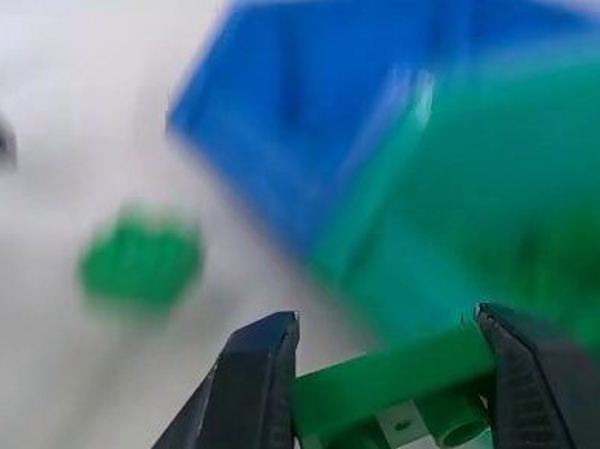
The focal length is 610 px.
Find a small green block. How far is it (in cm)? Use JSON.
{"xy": [145, 260], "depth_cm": 21.3}
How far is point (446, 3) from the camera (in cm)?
32.2
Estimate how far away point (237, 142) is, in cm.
23.5
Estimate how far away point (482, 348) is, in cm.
9.0
